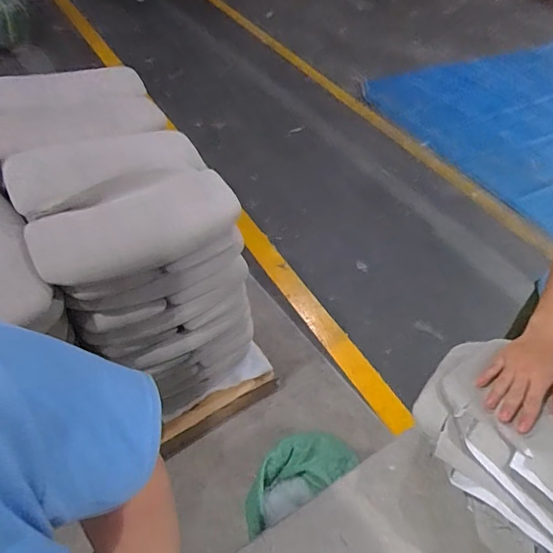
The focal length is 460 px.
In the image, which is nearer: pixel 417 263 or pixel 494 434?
pixel 494 434

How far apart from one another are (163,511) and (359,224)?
1.961m

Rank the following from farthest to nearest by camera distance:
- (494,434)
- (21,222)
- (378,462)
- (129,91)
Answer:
1. (129,91)
2. (21,222)
3. (378,462)
4. (494,434)

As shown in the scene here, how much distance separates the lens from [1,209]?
0.998m

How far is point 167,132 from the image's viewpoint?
119.4cm

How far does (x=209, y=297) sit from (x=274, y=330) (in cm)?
70.3

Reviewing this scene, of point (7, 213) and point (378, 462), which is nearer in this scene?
point (378, 462)

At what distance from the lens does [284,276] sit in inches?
78.47

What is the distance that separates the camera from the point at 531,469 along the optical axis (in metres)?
0.624

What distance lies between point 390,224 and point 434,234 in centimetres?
21.7

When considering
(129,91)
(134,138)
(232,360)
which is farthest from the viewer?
(232,360)

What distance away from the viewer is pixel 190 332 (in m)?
1.176

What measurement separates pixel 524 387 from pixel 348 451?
0.376 meters

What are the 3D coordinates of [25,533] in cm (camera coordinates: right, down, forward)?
(-12.2, 12.5, 22.2)

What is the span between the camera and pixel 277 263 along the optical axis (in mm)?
1995

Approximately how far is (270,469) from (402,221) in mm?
1687

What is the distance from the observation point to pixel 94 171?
1043mm

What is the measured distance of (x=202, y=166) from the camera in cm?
112.1

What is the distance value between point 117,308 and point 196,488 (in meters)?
0.680

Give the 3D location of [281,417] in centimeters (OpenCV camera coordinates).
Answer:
(1.7, 48.3, 156.6)

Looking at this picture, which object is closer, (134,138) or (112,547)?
(112,547)

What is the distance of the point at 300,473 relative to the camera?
840 mm

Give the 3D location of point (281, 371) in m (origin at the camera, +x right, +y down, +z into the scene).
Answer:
(0.019, 0.351, 1.694)
